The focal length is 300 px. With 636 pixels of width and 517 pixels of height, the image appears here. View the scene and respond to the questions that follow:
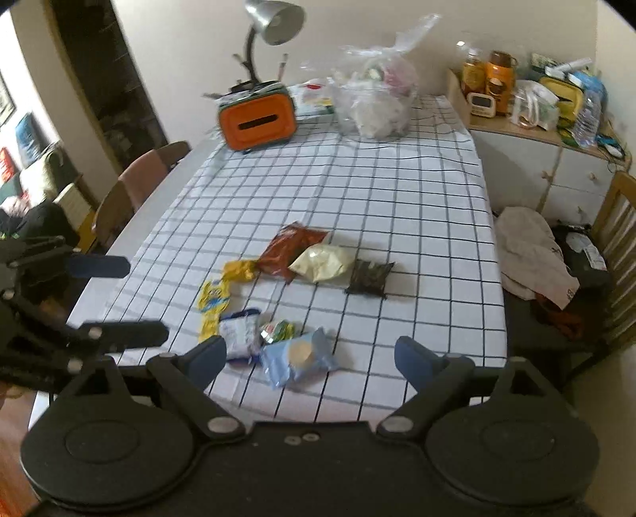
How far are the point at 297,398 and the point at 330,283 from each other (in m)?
0.168

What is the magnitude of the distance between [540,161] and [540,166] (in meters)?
0.019

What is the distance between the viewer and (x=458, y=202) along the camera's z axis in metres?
0.475

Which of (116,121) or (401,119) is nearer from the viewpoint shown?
(401,119)

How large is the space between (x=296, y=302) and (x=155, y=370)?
1.098 feet

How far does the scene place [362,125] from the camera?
24.56 inches

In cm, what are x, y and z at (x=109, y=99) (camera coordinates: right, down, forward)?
(-224.4, -189.8, 229.0)

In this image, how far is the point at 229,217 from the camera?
558 millimetres

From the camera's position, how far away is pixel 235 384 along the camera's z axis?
0.347 metres

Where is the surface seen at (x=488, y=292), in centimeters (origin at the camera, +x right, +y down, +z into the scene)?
(24.5, 3.0, 35.9)

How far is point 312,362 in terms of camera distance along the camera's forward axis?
1.083 feet

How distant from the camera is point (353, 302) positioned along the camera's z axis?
395 mm

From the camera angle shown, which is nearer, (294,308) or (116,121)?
(294,308)

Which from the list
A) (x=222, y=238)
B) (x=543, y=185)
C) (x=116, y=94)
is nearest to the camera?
(x=222, y=238)

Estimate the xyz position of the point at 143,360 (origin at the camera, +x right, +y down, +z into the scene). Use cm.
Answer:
(-26.0, 13.7, 38.9)

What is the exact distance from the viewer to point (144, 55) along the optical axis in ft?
2.841

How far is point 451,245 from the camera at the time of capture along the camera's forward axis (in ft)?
1.382

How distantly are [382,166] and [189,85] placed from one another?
3.131 feet

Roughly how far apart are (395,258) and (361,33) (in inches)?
32.11

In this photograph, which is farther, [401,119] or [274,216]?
[401,119]

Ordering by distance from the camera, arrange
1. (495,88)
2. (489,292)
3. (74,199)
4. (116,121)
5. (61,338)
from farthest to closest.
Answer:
(116,121) > (74,199) > (495,88) > (489,292) > (61,338)

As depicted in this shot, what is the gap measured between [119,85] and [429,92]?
126.81 inches

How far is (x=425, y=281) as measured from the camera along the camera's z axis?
392mm
